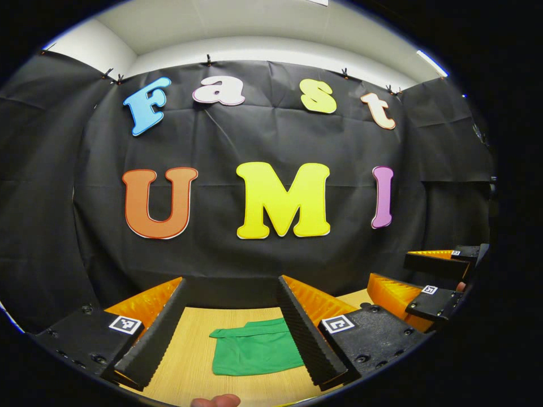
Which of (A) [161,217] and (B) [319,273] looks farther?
(B) [319,273]

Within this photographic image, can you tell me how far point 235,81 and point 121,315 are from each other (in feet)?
2.89

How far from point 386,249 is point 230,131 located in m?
0.89

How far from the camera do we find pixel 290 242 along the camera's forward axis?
616 millimetres

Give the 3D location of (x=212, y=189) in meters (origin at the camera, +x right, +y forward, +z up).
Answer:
(-0.193, 0.576, 0.055)

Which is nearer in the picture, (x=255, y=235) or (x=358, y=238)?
(x=255, y=235)

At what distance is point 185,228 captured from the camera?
0.55 metres

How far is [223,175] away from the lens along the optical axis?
586 mm

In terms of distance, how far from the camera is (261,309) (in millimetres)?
589

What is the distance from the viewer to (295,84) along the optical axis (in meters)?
0.67

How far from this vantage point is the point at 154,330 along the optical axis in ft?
0.17

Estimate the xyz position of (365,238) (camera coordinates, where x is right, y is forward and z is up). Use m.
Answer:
(0.403, 0.676, -0.158)

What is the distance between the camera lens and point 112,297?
0.44 m

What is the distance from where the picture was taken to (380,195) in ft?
2.22

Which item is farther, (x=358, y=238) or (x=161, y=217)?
(x=358, y=238)

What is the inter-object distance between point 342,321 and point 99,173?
2.652ft

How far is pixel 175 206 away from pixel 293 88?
76.5 centimetres

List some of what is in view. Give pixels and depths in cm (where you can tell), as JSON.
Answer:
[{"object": "black cloth wall", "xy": [236, 197], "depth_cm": 58.9}, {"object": "green shirt", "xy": [255, 354]}, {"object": "wooden table", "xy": [190, 350]}]
